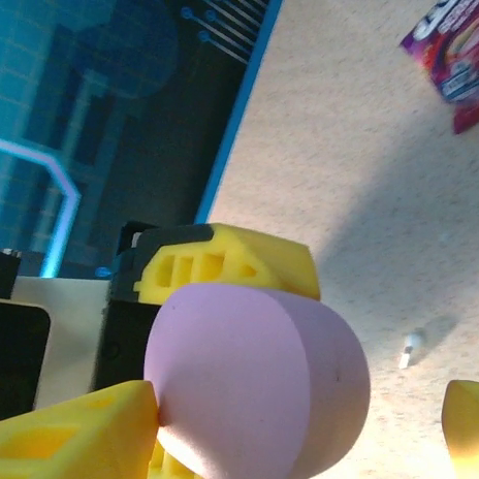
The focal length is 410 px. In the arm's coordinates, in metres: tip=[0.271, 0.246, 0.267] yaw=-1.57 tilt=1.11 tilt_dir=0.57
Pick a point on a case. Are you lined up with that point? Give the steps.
Case: pixel (257, 377)
Spot straight below the gripper: (300, 402)
Error right in the image ≈ 0.009 m (measured in the arm's xy plane; from this camera angle, the point appears left of the landing spot)
Error up in the image ≈ 0.003 m
Image right, in the arm's axes = (cos(yaw), sin(yaw)) = (cos(-1.57), sin(-1.57)) = (0.001, -1.000)
Image up, in the arm's axes = (-sin(yaw), cos(yaw)) = (1.000, 0.001)
Move = error right × image right + error up × image up = 0.009 × (0.001, -1.000) + 0.003 × (1.000, 0.001) = (0.003, -0.009) m
Target = tip + move = (0.271, 0.246) + (0.003, -0.009) = (0.274, 0.237) m
Distance to move = √(0.003² + (-0.009)²) = 0.009 m
Lined up (within 0.02 m)? 0.009 < 0.02, so yes
